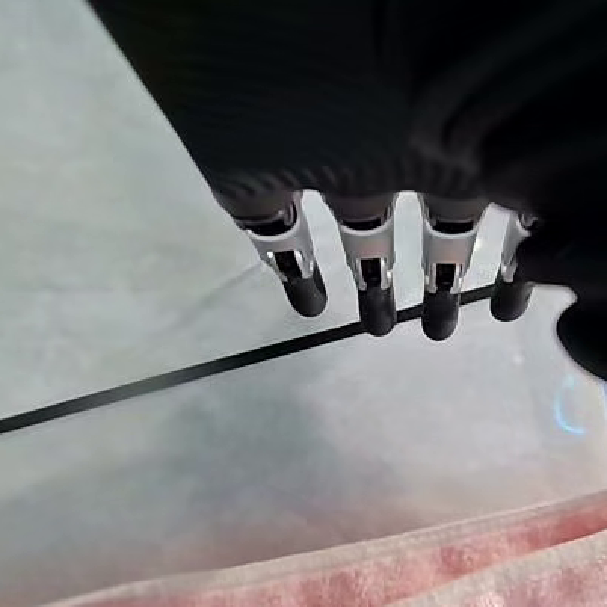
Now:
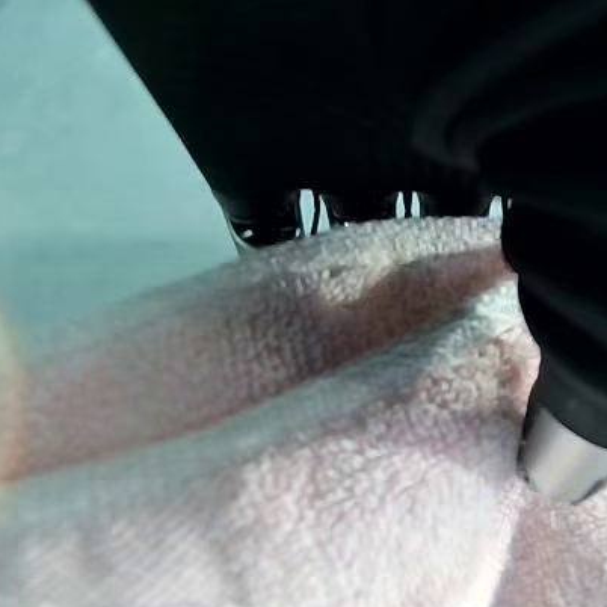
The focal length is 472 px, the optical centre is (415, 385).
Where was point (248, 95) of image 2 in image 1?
on the gripper
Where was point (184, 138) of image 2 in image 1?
on the gripper
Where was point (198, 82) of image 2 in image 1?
on the gripper
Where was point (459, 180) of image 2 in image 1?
on the gripper
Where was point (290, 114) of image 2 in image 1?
on the gripper
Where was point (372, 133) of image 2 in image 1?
on the gripper
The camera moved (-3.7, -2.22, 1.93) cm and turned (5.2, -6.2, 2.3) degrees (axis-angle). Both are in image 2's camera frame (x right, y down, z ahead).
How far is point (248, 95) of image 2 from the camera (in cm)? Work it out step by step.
Match in image 1: it moves with the camera, so can't triangulate
Depth by eye ≈ 6.5 cm
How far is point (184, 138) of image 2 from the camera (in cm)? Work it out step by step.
Match in image 1: it moves with the camera, so can't triangulate
Depth by eye ≈ 7.7 cm
